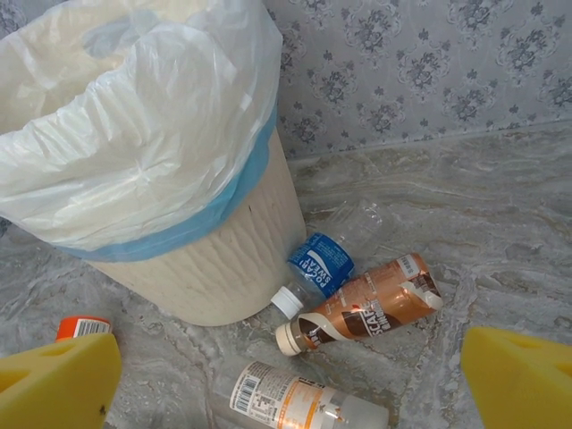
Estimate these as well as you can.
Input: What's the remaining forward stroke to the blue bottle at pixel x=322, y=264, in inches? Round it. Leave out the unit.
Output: 9
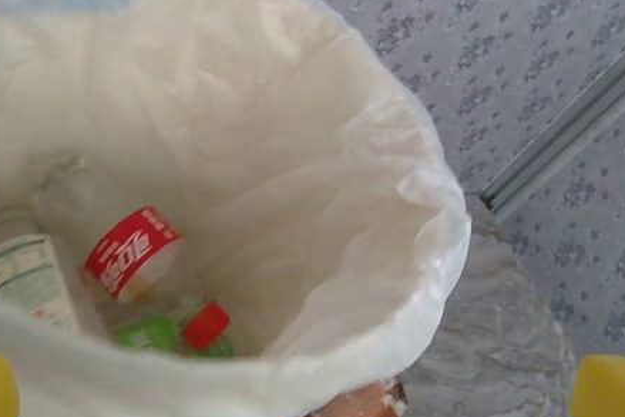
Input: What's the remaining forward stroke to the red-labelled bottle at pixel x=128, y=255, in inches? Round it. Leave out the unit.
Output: 9
